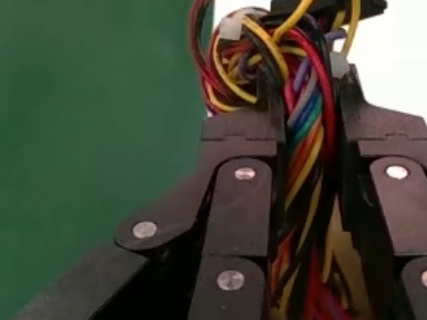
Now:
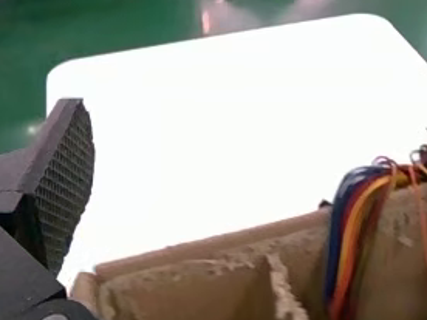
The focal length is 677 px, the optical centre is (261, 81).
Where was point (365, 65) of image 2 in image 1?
out of view
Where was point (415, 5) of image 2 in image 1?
out of view
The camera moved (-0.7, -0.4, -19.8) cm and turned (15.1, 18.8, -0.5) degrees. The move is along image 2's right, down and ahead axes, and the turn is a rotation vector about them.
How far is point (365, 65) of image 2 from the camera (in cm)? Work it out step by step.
In image 1: out of view, so can't triangulate
Depth ≈ 105.0 cm
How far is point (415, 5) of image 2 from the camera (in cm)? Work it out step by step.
In image 1: out of view, so can't triangulate
Depth ≈ 284.1 cm
